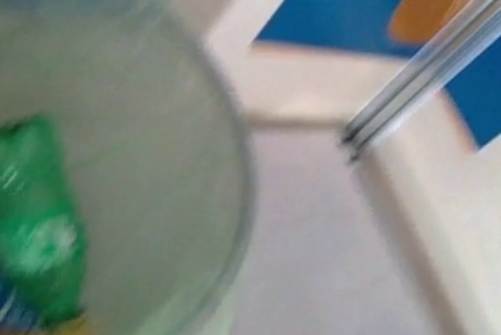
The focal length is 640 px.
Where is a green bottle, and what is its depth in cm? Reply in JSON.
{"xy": [38, 236], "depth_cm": 41.6}
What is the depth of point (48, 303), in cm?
43.7
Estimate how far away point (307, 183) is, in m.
0.791
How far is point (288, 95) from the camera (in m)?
0.798
